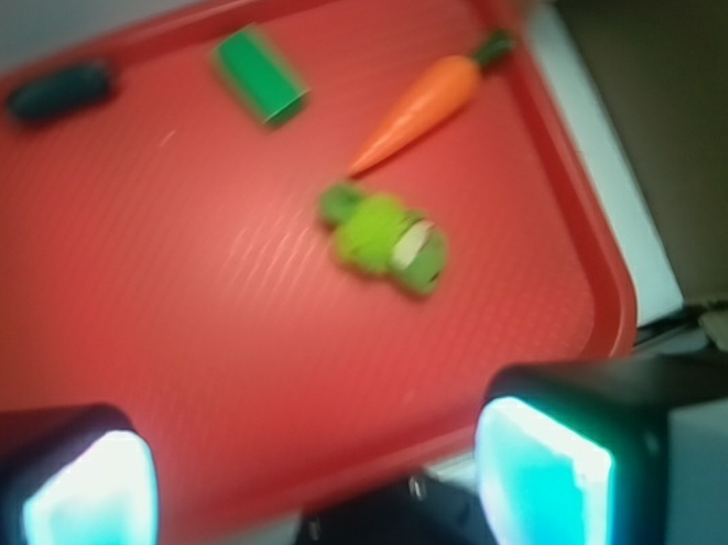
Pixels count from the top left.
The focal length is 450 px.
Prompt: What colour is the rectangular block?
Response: The rectangular block is green.

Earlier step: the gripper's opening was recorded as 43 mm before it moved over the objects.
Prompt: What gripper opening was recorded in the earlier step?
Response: The recorded gripper opening was 43 mm.

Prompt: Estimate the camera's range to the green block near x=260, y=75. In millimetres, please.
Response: 269

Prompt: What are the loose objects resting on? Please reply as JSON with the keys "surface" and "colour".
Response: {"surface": "tray", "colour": "red"}

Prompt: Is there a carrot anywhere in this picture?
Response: Yes, there is a carrot in the picture.

